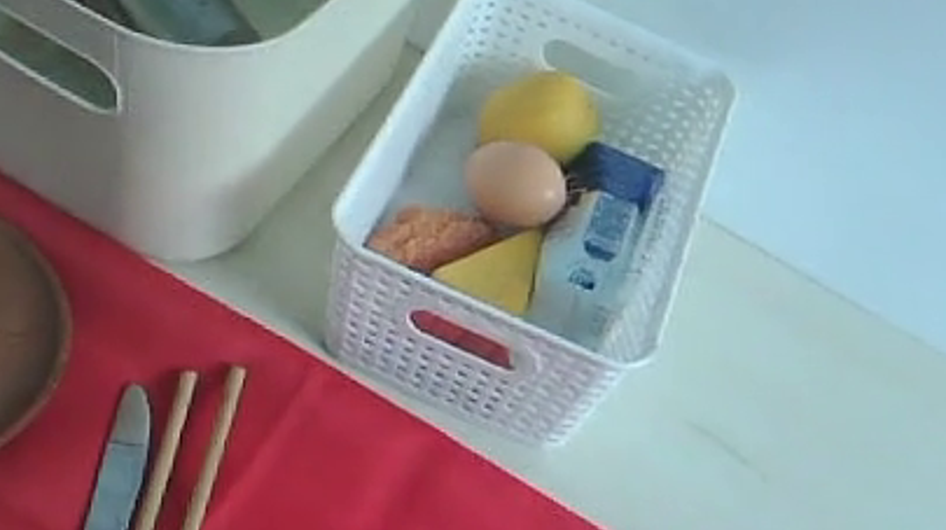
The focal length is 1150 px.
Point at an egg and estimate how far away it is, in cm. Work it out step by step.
Pixel: (515, 183)
Edges: (465, 184), (564, 184)
Apparent size = 564 - 465 = 99 px
True size ≈ 4.9 cm
Depth = focal length * true size / apparent size = 1150 * 4.9 / 99 = 56.9 cm
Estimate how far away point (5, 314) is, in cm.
49.7
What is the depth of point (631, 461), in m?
0.554
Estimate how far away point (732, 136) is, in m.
0.620
